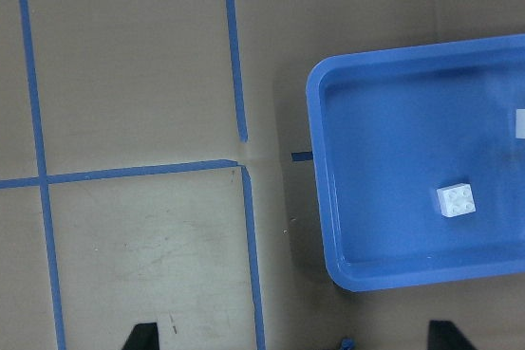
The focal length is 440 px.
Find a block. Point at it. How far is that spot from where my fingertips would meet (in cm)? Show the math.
Where the fingertips would meet: pixel (295, 326), depth ≈ 16.0 cm
Block: pixel (456, 200), depth ≈ 50.5 cm
Forward = object depth − fingertip depth = 50.5 − 16.0 = 34.5 cm
Right of the fingertips ≈ 21.0 cm
Down from the fingertips ≈ -2.1 cm
Distance = √(forward² + right² + down²) = √(34.5² + 21.0² + (-2.1)²) = 40.4 cm
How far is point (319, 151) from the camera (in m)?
0.49
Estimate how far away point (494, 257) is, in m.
0.51
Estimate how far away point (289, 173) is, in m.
0.52
